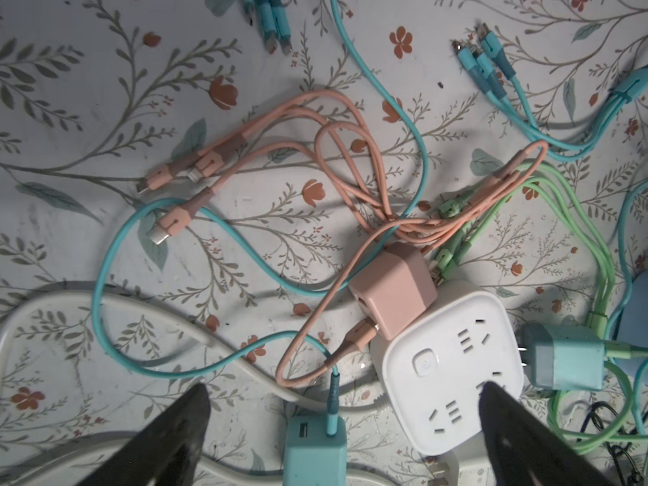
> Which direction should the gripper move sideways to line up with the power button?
right
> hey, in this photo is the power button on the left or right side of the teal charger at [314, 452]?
right
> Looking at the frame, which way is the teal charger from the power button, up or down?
down
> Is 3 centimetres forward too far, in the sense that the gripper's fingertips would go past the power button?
no
